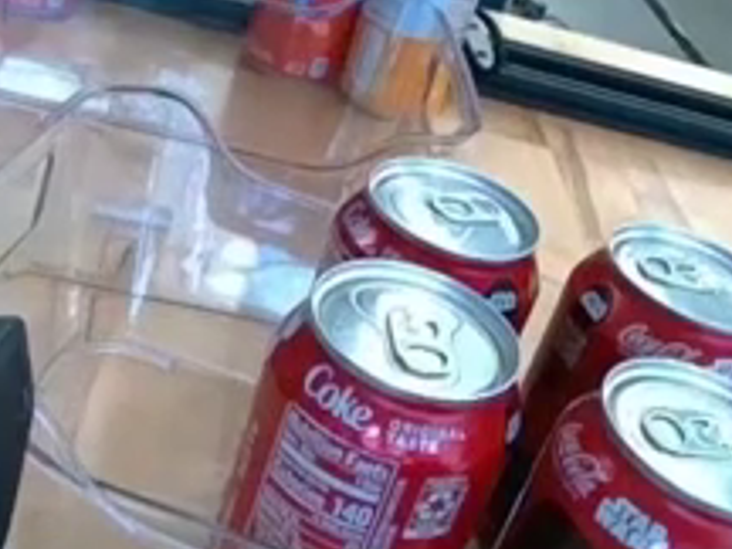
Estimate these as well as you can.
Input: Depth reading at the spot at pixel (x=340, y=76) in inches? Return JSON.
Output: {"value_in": 27.9}
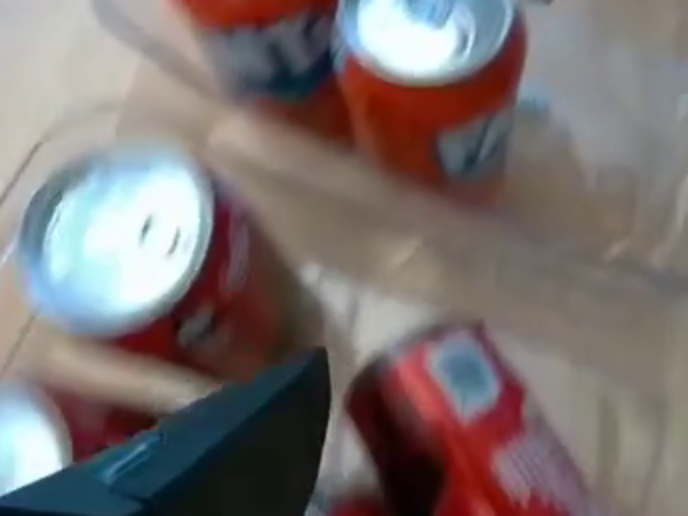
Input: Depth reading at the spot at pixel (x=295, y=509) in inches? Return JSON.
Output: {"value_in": 3.7}
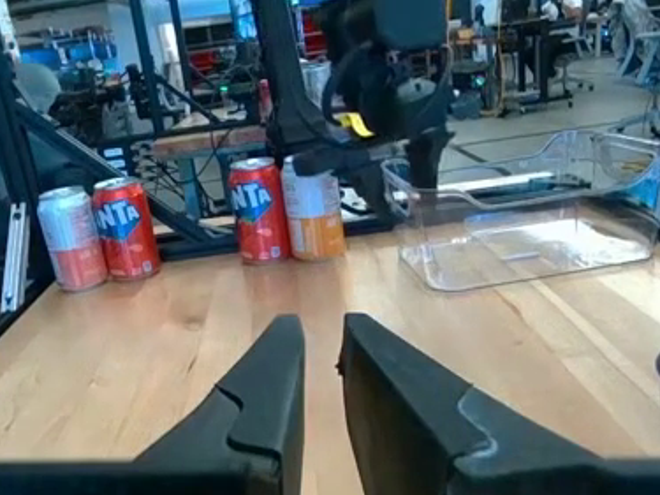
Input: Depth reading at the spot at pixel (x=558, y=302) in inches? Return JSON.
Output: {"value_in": 21.5}
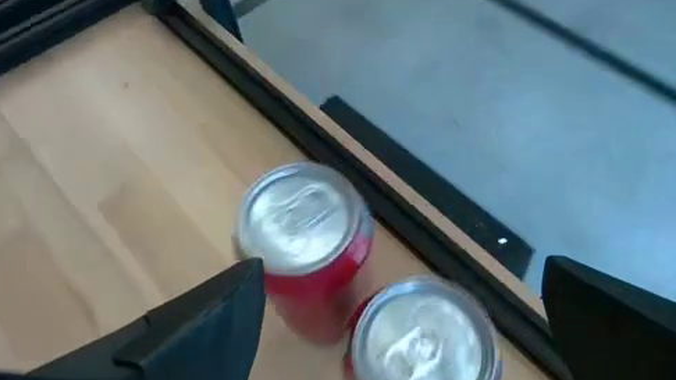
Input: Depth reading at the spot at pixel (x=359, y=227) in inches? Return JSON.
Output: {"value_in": 8.0}
